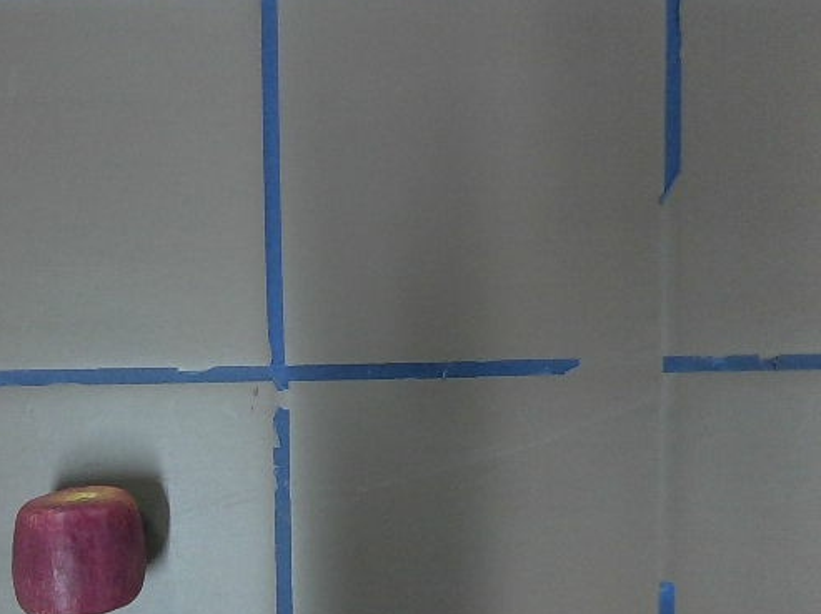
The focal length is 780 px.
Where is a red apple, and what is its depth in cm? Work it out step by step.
Position in the image: (79, 558)
Edge pixels: (12, 559), (143, 545)
Apparent span = √((143 − 12)² + (559 − 545)²) = 132 px
Real span ≈ 7.2 cm
Depth = focal length × real span ÷ apparent span = 780 × 7.2 ÷ 132 = 42.5 cm
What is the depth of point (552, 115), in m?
0.46
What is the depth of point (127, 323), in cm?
47.7
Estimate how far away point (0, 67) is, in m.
0.46
